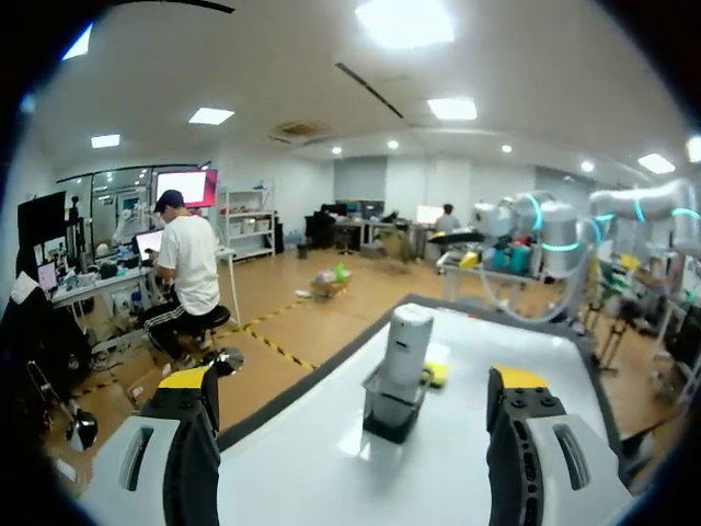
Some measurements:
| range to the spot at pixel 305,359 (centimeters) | 162.8 |
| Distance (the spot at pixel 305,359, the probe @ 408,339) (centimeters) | 157.6 |
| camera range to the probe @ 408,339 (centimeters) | 23.5 |
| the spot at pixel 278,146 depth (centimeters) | 447.6 |
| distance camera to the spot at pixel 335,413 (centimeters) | 32.0 |
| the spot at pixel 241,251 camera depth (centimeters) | 445.7 |
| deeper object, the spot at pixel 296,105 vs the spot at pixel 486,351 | spot at pixel 296,105 |
